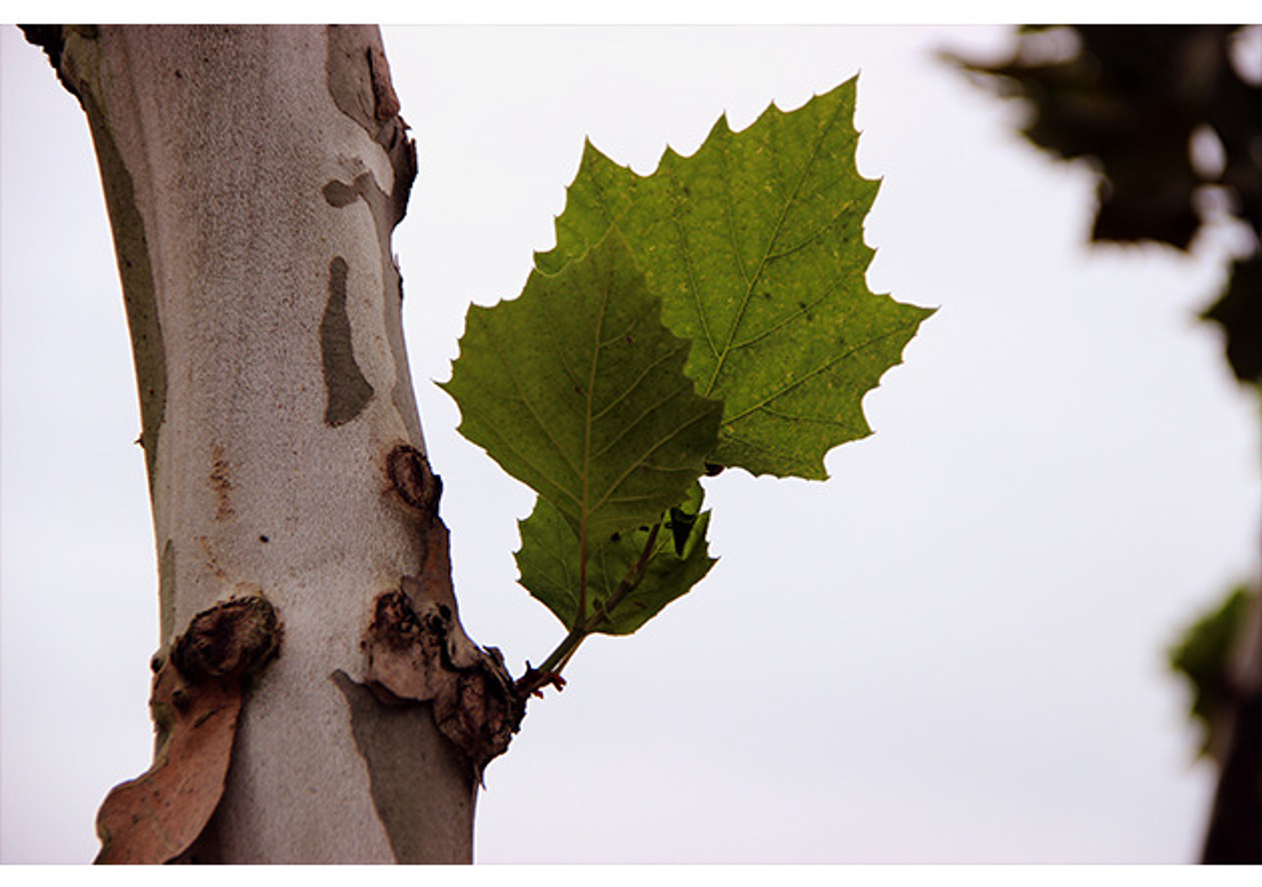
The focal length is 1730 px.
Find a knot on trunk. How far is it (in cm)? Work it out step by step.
Position in the image: (441, 671)
Opposite edges: (377, 599), (507, 747)
Span in pixels = sqrt((507 - 377)**2 + (747 - 599)**2) = 197 px
Actual span ~ 6.0 cm
Depth = focal length * actual span / span in pixels = 1730 * 6.0 / 197 = 52.7 cm
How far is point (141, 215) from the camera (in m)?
0.605
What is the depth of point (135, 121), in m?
0.610
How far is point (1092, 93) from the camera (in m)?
0.360
